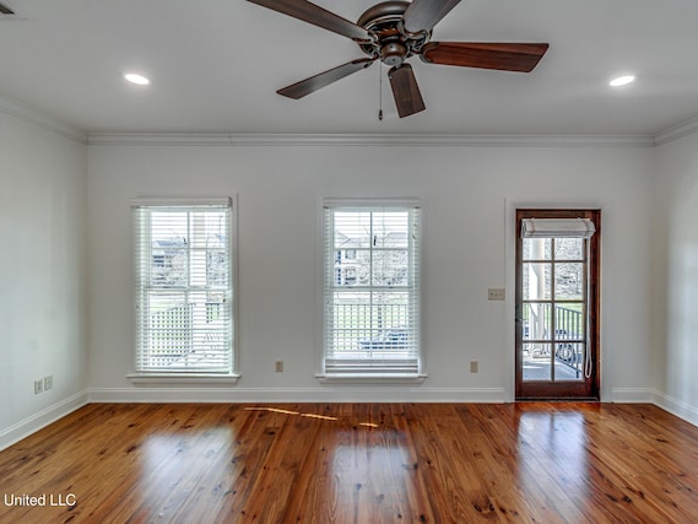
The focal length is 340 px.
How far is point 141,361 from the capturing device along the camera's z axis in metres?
3.55

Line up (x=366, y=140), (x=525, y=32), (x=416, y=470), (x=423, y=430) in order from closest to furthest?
(x=525, y=32)
(x=416, y=470)
(x=423, y=430)
(x=366, y=140)

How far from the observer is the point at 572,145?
3381mm

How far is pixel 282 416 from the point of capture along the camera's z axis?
3.21m

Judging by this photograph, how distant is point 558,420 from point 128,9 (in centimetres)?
422

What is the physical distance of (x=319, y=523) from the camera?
1.91 metres

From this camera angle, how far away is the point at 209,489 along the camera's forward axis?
222cm

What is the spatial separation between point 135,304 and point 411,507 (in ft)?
10.2

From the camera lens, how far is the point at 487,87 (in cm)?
243

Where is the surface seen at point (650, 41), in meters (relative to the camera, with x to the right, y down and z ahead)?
(1.70, -1.24, 1.87)

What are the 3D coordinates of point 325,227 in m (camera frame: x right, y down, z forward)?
(-0.23, -0.35, 3.48)

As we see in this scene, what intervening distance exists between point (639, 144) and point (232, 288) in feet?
14.3

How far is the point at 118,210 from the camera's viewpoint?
3550 mm

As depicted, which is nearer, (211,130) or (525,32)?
(525,32)

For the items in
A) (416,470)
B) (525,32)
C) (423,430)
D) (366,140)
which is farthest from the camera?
(366,140)

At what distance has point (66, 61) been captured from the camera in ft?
7.30

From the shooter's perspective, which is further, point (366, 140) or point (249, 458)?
point (366, 140)

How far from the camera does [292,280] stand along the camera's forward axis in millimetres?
3515

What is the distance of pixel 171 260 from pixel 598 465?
4025mm

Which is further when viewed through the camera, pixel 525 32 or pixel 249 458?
pixel 249 458

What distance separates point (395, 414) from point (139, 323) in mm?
2706

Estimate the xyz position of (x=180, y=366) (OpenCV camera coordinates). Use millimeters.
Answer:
(-1687, 1051, 3521)

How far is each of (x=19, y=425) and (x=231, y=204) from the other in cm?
248
